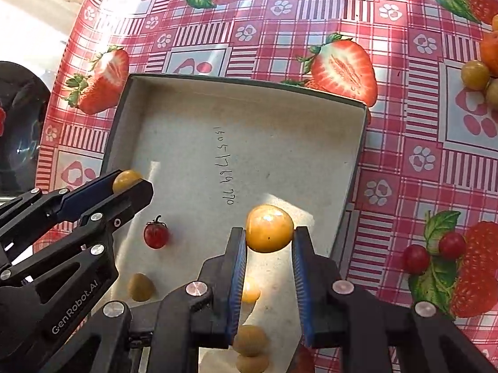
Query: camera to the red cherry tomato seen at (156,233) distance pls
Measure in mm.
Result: 214 mm
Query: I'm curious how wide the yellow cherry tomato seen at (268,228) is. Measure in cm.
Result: 2.1 cm
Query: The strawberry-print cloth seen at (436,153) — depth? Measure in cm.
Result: 17.1 cm
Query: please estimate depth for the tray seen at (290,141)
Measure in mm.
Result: 201 mm
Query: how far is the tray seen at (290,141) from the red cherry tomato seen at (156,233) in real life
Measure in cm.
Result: 13.5 cm
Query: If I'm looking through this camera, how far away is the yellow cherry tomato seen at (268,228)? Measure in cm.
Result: 11.6 cm
